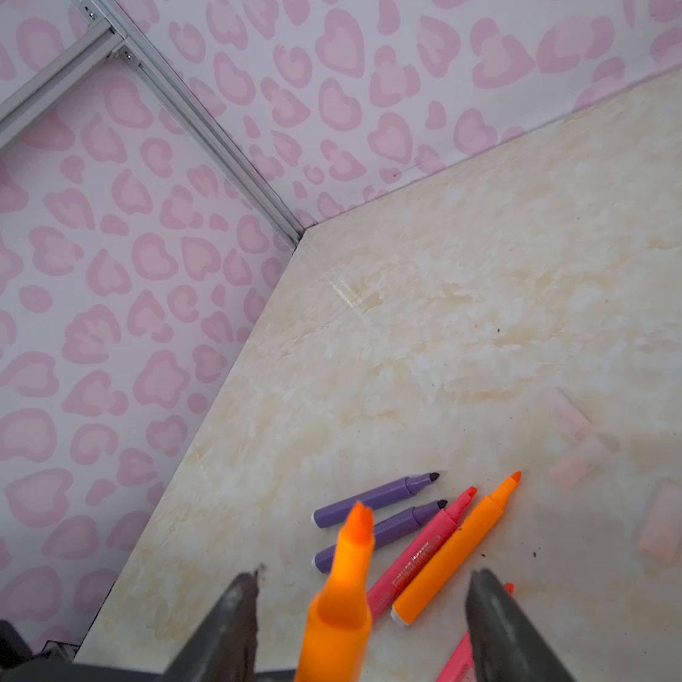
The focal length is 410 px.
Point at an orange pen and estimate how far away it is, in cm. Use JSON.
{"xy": [333, 654], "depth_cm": 9.0}
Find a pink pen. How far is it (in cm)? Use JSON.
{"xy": [429, 541], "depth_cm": 28.0}
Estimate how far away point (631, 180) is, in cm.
35.9
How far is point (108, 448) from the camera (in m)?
0.604
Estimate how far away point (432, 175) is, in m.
0.590
